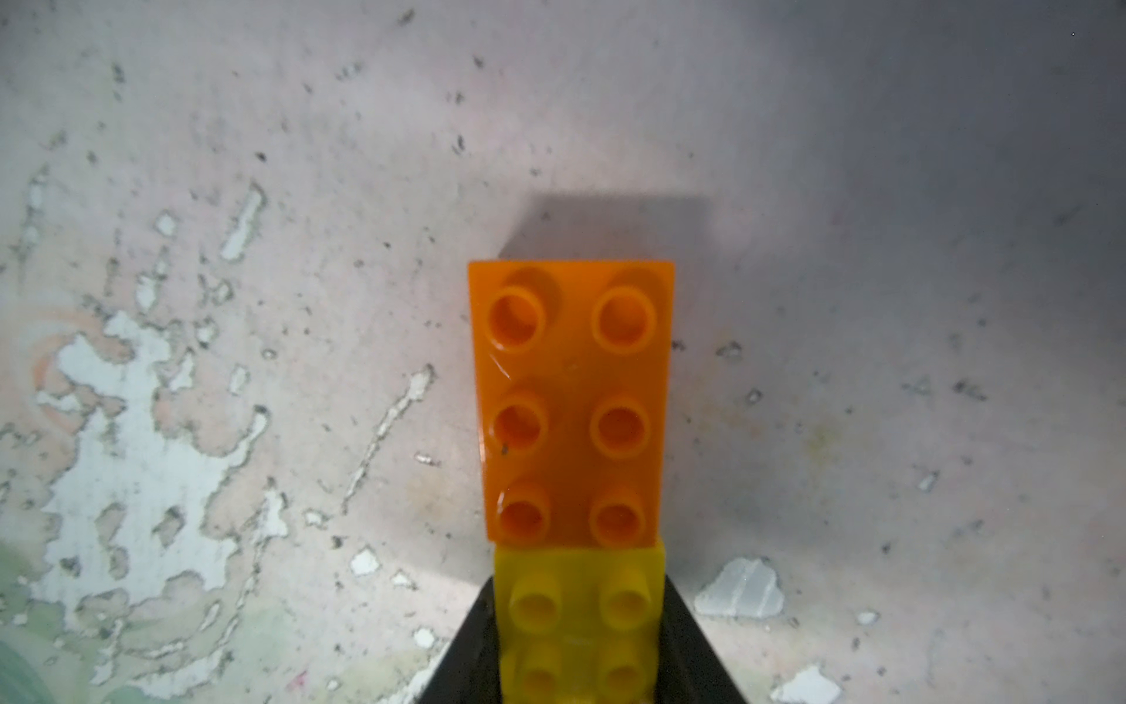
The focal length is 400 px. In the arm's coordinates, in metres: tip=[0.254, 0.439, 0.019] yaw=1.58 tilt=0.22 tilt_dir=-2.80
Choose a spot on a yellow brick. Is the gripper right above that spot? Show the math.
Yellow brick: at (577, 609)
Going straight down, the gripper lands at: (571, 589)
Offset right in the picture ≈ 0.003 m
Offset up in the picture ≈ 0.013 m, ignoring height (the point only appears below the landing spot because of the viewpoint)
Picture right, in the arm's axes = (cos(yaw), sin(yaw)) = (cos(1.58), sin(1.58)) = (-0.009, 1.000)
Picture up, in the arm's axes = (-sin(yaw), cos(yaw)) = (-1.000, -0.009)
Move = offset right × picture right + offset up × picture up = 0.003 × (-0.009, 1.000) + 0.013 × (-1.000, -0.009) = (-0.013, 0.003) m
Target = tip + move = (0.254, 0.439) + (-0.013, 0.003) = (0.241, 0.442) m
Length of the move = √((-0.013)² + 0.003²) = 0.013 m
Lined up (within 0.02 m)? 0.013 < 0.02, so yes
